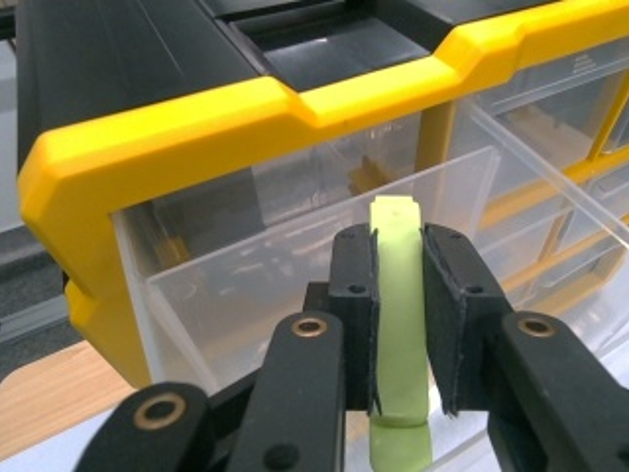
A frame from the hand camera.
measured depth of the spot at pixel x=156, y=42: 6 in
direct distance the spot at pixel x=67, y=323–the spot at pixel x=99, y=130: 50 in
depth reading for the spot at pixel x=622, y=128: 9 in
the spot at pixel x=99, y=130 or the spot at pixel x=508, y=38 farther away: The spot at pixel x=508, y=38
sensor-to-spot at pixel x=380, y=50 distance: 6 in
